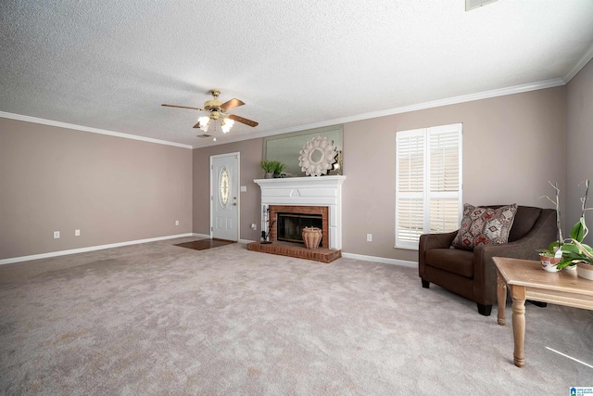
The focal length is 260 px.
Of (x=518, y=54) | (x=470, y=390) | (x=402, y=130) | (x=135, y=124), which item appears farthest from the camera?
(x=135, y=124)

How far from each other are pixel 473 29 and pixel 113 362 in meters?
3.54

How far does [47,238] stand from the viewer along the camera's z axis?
177 inches

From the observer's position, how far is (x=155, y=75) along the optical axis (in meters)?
2.83

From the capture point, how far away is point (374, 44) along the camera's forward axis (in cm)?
227

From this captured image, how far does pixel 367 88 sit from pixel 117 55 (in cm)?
269

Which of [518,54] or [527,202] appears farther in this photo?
[527,202]

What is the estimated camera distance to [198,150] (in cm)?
673

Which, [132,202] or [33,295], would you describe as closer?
[33,295]

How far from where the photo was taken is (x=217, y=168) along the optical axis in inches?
250

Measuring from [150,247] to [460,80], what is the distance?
5888 mm

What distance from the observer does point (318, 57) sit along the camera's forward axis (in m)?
2.51

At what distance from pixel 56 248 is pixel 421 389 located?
19.4ft

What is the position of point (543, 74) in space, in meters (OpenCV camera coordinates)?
(2.71, -1.35, 2.84)

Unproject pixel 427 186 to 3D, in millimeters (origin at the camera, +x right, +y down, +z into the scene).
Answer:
(1886, -160, 3723)

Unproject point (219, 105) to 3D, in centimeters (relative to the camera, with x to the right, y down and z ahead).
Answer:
(-92, -110, 307)

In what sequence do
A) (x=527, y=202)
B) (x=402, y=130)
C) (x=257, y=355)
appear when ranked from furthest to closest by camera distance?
(x=402, y=130) > (x=527, y=202) > (x=257, y=355)

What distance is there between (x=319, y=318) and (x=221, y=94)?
288 centimetres

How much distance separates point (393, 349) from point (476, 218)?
5.99 feet

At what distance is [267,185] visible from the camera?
5.21m

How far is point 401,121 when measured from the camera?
3934mm

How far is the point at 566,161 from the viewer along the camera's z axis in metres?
2.92

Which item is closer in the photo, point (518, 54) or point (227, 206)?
point (518, 54)
